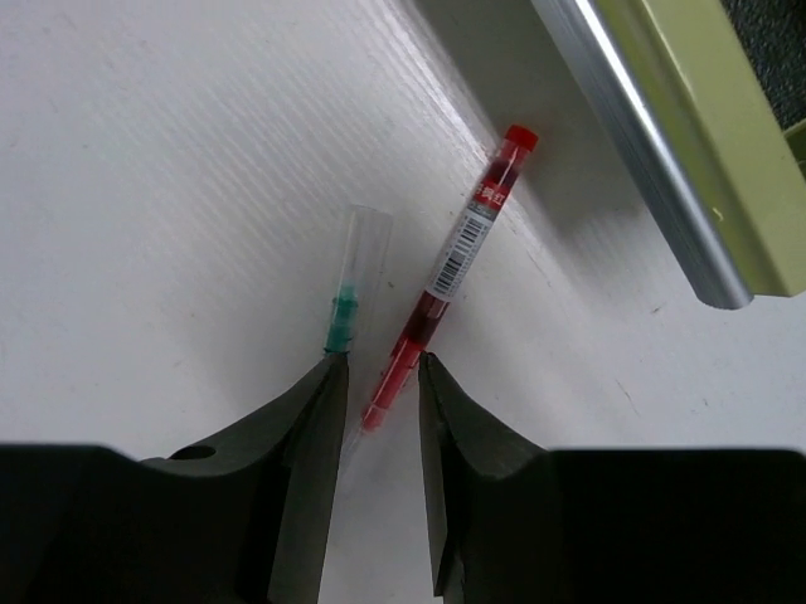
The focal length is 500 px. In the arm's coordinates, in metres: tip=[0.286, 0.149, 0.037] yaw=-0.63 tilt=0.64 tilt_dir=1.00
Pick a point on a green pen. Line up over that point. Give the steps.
Green pen: at (345, 307)
Where the gripper would land: (388, 339)
Gap right in the image ≈ -0.015 m
Gap up in the image ≈ 0.012 m
Image right, in the arm's axes = (cos(yaw), sin(yaw)) = (cos(-0.63), sin(-0.63)) = (0.808, -0.589)
Image up, in the arm's axes = (-sin(yaw), cos(yaw)) = (0.589, 0.808)
Move = gap right · image right + gap up · image up = -0.015 · (0.808, -0.589) + 0.012 · (0.589, 0.808) = (-0.005, 0.019) m
Goal = tip + move = (0.286, 0.149) + (-0.005, 0.019) = (0.281, 0.168) m
Length of the move = √((-0.005)² + 0.019²) = 0.01965 m
Lined up to begin with (within 0.02 m)? 0.01965 < 0.02, so yes
